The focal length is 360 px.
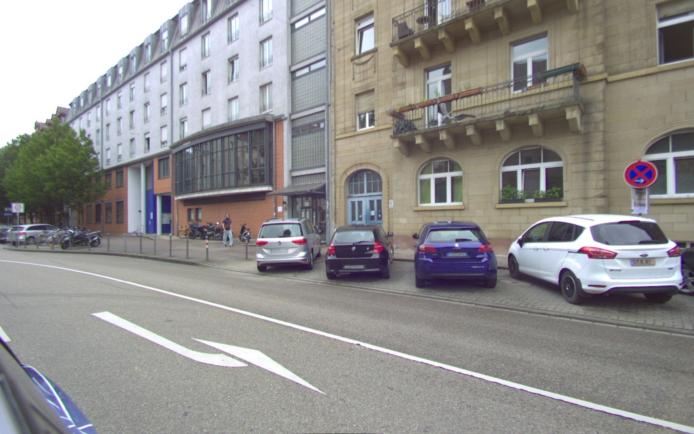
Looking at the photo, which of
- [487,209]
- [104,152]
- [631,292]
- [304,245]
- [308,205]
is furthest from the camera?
[104,152]

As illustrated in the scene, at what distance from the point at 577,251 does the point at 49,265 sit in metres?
17.6

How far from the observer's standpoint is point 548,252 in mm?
7397

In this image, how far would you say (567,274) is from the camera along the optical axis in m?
6.91

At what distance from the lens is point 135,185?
38.1 meters

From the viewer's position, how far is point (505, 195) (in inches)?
509

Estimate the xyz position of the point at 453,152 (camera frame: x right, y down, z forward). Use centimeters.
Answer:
(427, -238, 1384)

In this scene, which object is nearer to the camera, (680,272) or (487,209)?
(680,272)

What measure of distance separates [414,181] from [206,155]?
16245 millimetres

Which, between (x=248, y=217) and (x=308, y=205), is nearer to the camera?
(x=308, y=205)

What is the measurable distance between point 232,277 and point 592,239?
353 inches

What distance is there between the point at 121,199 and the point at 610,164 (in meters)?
41.9

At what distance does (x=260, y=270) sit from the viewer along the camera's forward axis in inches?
448

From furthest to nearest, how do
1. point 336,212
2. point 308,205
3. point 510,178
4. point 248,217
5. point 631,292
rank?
point 248,217, point 308,205, point 336,212, point 510,178, point 631,292

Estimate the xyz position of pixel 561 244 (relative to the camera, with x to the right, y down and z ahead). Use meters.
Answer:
(4.25, 0.54, 6.98)

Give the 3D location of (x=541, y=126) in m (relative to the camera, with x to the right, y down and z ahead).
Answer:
(6.38, -2.78, 11.50)

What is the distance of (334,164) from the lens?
60.5 feet

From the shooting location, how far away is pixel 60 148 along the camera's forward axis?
36126mm

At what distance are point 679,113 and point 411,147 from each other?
26.8 ft

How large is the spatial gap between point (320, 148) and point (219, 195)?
8.51 meters

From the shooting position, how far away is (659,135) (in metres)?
10.3

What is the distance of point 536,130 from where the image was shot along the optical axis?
11559 mm

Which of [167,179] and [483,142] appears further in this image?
[167,179]
